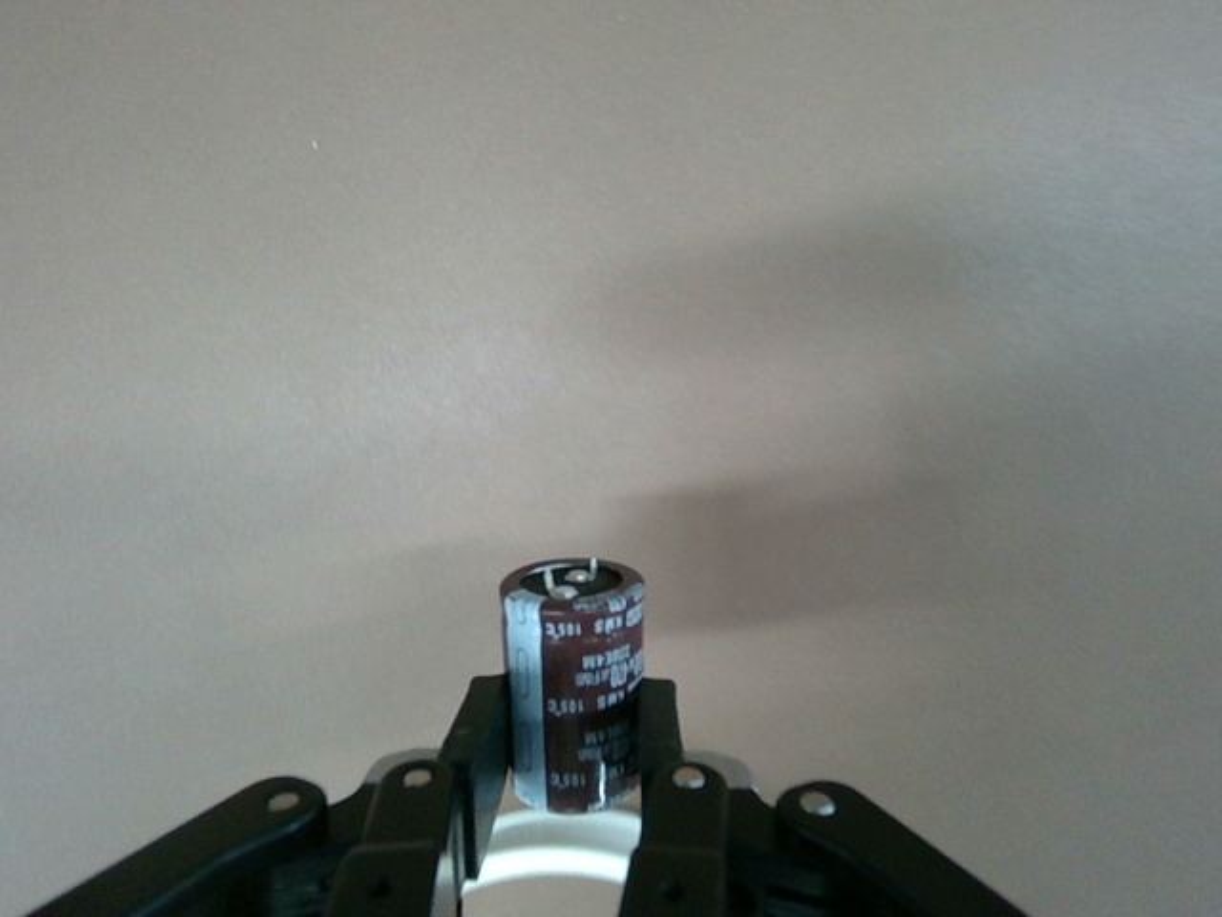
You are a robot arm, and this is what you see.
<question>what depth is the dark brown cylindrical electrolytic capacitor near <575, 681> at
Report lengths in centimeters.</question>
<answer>14 centimeters.</answer>
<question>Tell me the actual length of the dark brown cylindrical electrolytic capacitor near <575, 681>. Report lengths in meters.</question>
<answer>0.05 meters.</answer>
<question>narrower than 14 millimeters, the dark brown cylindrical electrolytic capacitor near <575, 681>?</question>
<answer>No.</answer>
